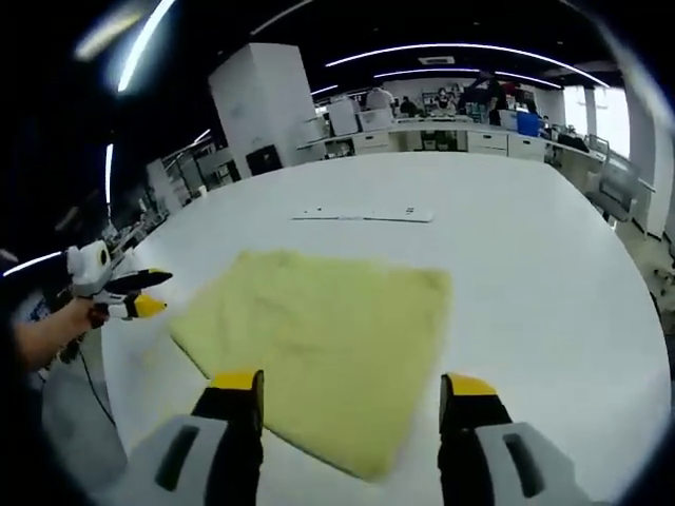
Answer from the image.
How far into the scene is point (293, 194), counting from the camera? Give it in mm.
It's about 612 millimetres away.

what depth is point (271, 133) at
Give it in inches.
Around 86 inches.

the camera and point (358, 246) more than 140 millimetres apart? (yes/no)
yes

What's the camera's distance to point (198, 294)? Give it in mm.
It's 330 millimetres away.

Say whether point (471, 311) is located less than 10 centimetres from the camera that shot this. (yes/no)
no

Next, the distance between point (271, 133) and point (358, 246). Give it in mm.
~2648 millimetres

